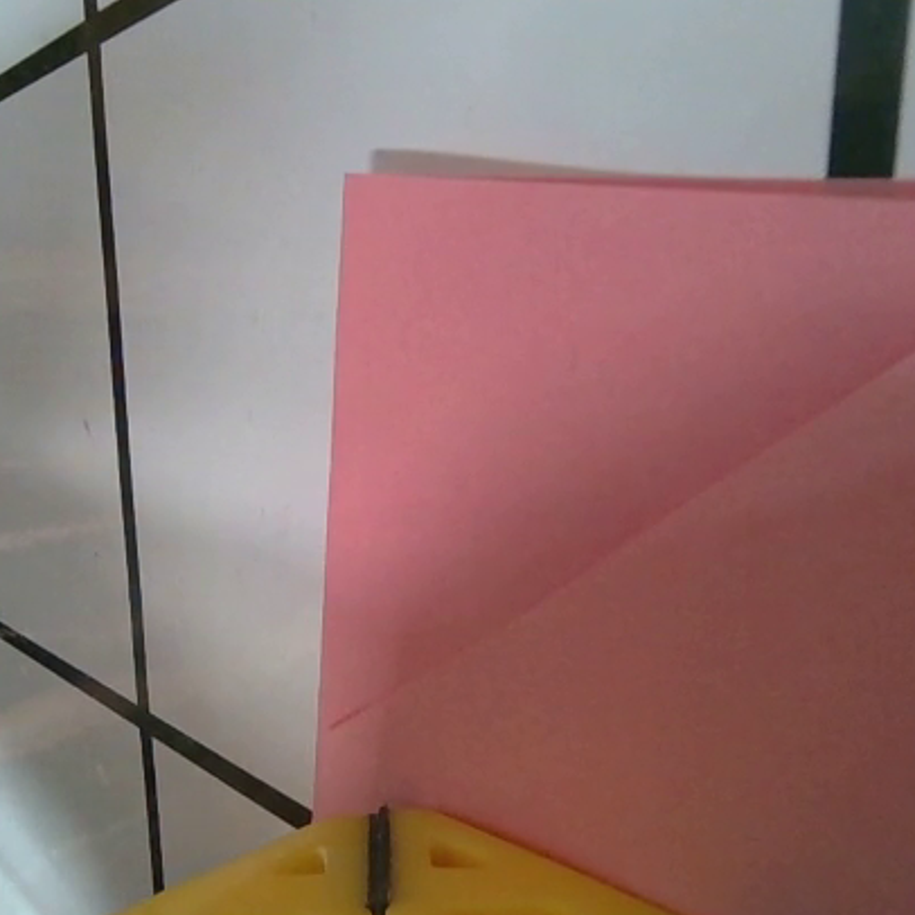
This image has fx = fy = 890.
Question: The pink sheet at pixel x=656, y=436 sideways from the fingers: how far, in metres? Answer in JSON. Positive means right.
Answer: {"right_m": 0.020}

